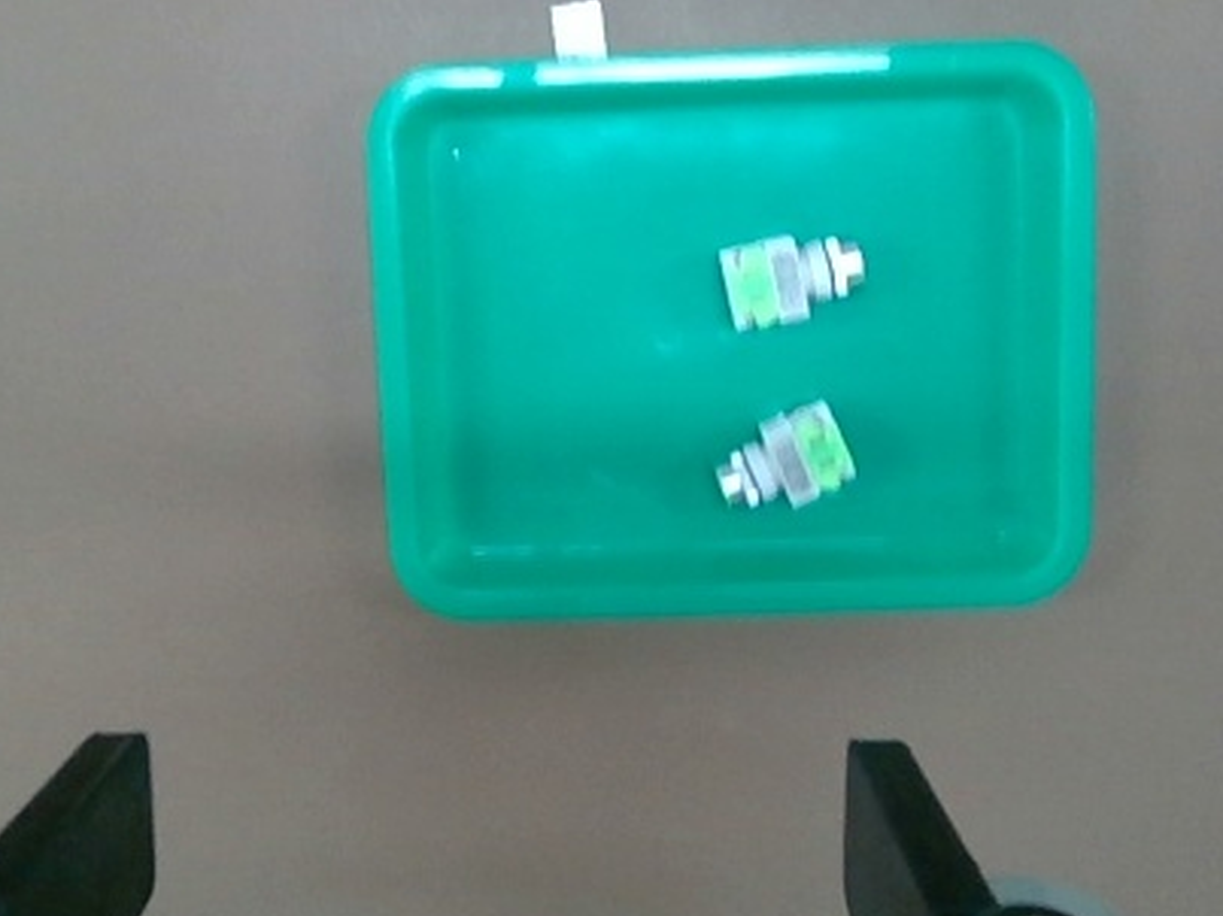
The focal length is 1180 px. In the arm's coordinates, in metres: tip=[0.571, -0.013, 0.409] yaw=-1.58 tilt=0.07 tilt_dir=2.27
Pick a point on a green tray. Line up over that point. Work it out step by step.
Green tray: pixel (572, 383)
Spot straight below the gripper: (599, 335)
Error right in the image ~ -0.014 m
Error up in the image ~ -0.024 m
Image right, in the arm's axes = (cos(yaw), sin(yaw)) = (cos(-1.58), sin(-1.58)) = (-0.009, -1.000)
Image up, in the arm's axes = (-sin(yaw), cos(yaw)) = (1.000, -0.009)
Move = error right * image right + error up * image up = -0.014 * (-0.009, -1.000) + (-0.024) * (1.000, -0.009) = (-0.024, 0.014) m
Goal = tip + move = (0.571, -0.013) + (-0.024, 0.014) = (0.547, 0.001) m
Distance to move = sqrt((-0.024)**2 + 0.014**2) = 0.028 m
Lined up already (within 0.02 m)? 0.028 >= 0.02, so no
